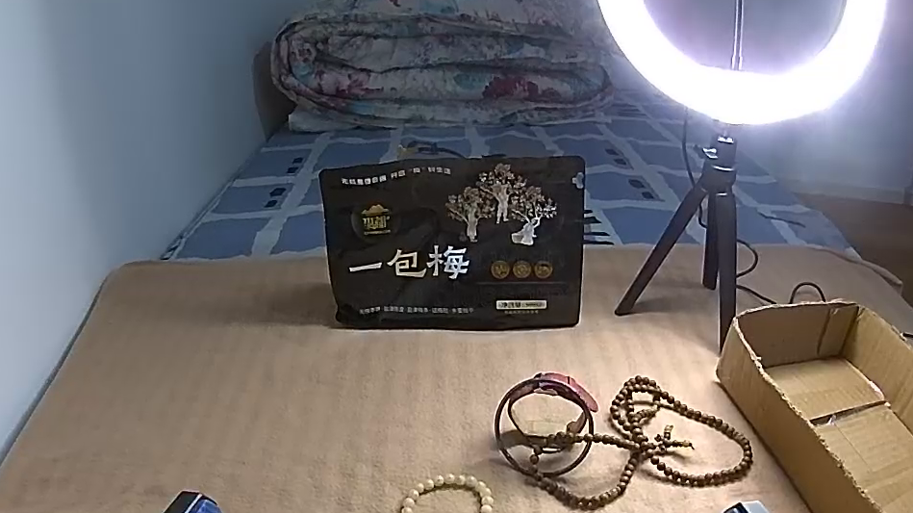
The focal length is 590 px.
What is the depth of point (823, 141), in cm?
175.6
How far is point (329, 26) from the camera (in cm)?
105.0
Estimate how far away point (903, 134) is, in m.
1.69
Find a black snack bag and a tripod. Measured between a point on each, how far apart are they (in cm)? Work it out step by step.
Black snack bag: at (431, 240), depth ≈ 54.7 cm
Tripod: at (714, 188), depth ≈ 49.9 cm
Difference across the image ≈ 26.4 cm
Depth difference = 54.7 − 49.9 = 4.8 cm
Total distance = √(difference across the image² + depth difference²) = √(26.4² + 4.8²) = 26.8 cm
